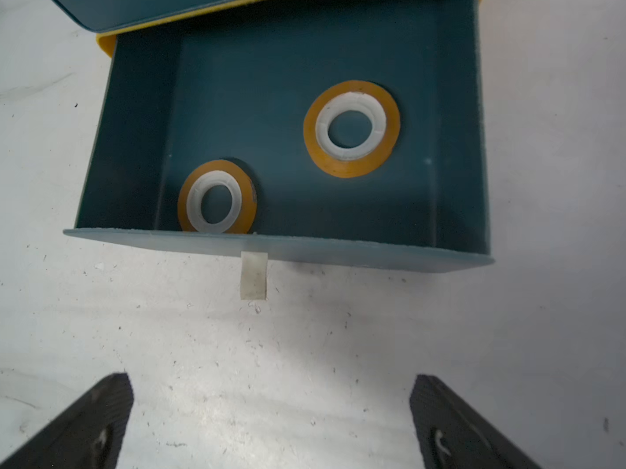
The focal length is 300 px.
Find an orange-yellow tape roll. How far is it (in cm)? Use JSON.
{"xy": [354, 95], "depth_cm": 17.7}
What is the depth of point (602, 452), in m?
0.12
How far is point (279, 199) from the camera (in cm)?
18.7
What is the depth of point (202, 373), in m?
0.18
